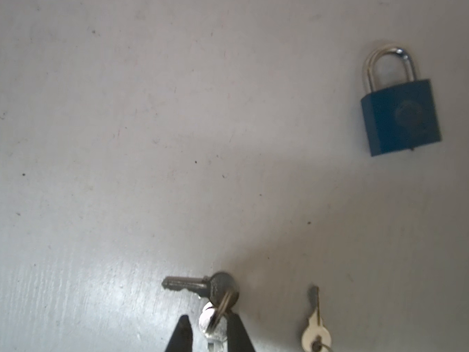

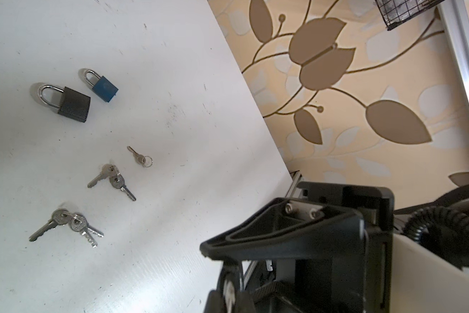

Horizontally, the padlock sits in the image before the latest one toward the right.
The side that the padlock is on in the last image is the left.
